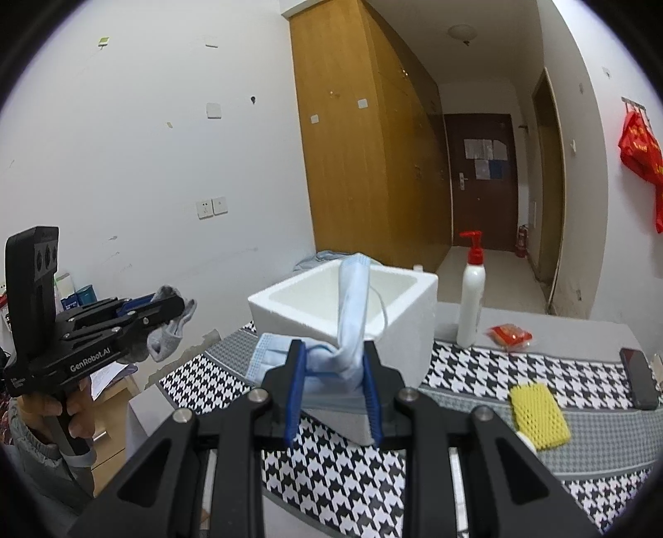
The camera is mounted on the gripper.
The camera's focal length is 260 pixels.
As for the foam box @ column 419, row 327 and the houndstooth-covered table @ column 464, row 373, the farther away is the houndstooth-covered table.
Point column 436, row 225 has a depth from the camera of 2.53 meters.
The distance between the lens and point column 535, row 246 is 2.28 meters.
